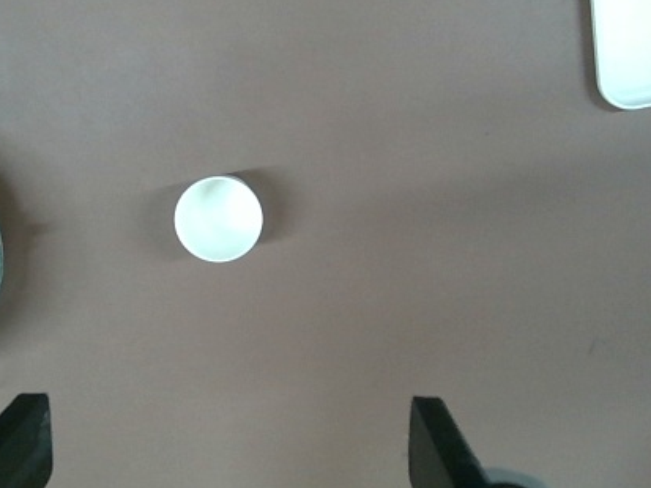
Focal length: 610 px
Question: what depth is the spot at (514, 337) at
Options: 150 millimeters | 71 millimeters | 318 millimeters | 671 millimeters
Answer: 671 millimeters

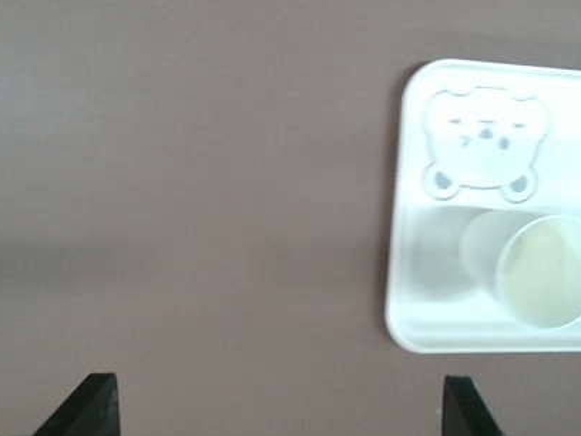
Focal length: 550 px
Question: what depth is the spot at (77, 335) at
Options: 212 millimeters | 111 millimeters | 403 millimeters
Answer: 403 millimeters

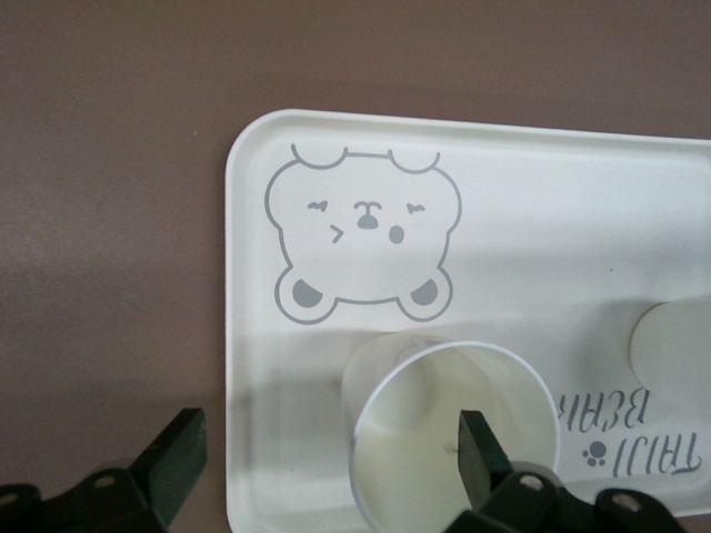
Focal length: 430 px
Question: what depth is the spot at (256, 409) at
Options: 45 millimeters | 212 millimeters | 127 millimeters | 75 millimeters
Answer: 212 millimeters

